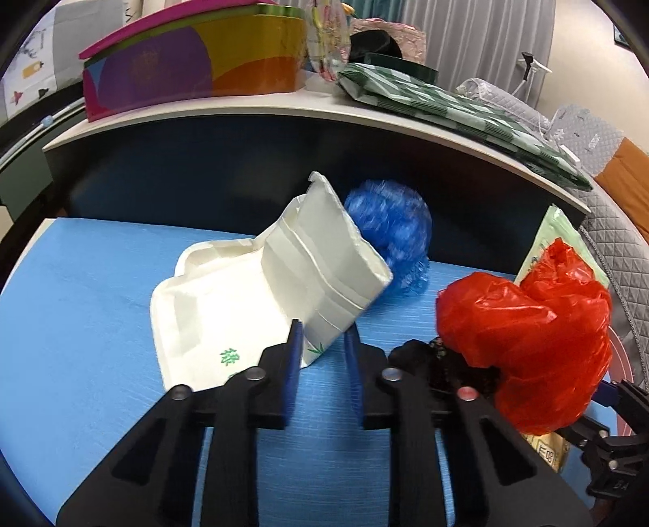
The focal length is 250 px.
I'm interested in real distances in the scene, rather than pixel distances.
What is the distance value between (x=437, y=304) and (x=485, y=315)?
2.4 cm

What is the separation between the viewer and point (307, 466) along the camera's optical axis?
0.297ft

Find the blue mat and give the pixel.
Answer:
(81, 316)

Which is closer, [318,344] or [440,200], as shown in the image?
[318,344]

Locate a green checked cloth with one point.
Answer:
(446, 106)

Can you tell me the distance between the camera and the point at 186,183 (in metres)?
0.158

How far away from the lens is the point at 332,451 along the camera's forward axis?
9.7cm

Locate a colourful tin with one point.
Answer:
(191, 61)

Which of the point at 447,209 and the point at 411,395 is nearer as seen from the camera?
the point at 411,395

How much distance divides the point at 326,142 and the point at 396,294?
0.109 meters

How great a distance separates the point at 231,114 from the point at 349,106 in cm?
7.4

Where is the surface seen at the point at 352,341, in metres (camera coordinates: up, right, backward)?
(-0.033, 0.012, -0.102)

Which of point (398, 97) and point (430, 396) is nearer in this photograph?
point (430, 396)

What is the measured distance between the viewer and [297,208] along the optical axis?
0.136m

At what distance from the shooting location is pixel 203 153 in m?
0.142

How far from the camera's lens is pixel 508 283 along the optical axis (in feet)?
0.249

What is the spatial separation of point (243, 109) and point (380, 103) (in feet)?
0.280

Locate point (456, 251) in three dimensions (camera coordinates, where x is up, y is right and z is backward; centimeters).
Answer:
(1.0, 10.8, -18.4)

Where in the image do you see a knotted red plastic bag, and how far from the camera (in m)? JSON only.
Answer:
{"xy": [527, 328], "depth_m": 0.062}

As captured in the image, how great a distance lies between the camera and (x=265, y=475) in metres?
0.084

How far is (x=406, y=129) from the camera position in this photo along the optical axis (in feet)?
0.407

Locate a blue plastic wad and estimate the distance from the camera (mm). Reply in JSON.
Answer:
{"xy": [390, 239], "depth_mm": 122}

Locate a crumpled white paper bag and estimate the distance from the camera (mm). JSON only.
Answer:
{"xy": [260, 300], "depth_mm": 147}
